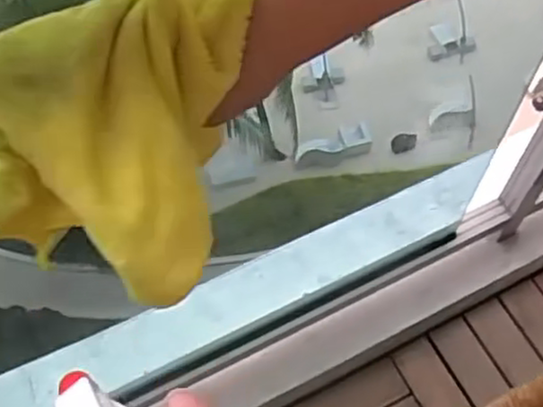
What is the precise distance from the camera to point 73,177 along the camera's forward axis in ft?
1.075

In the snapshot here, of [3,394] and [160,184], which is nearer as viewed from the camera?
[160,184]

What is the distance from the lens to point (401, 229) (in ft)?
4.544

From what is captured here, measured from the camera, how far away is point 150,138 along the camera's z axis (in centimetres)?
35.3

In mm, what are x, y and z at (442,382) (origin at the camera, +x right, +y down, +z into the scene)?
(292, 307, 1211)

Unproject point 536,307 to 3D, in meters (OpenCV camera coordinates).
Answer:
(0.477, 0.187, 1.271)

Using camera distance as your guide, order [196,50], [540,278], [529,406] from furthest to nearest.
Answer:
[540,278], [529,406], [196,50]

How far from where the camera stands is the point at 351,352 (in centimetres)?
114.1

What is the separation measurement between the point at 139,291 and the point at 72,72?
0.113 meters

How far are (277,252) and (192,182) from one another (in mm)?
972

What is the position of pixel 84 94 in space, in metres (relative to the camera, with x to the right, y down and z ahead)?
(-0.091, -0.053, 0.342)

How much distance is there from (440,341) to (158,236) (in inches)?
38.97

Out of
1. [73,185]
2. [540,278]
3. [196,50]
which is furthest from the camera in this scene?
[540,278]

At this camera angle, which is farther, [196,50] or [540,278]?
[540,278]

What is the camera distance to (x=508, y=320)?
4.143ft

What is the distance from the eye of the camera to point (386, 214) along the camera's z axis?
140.7cm

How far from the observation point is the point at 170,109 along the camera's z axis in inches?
14.22

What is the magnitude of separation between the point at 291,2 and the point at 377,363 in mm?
932

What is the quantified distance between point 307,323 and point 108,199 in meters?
0.786

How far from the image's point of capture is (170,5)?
0.374 m

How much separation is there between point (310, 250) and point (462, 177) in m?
0.361

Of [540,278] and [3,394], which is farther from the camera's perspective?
[540,278]

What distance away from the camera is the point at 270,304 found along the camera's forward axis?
1.316m
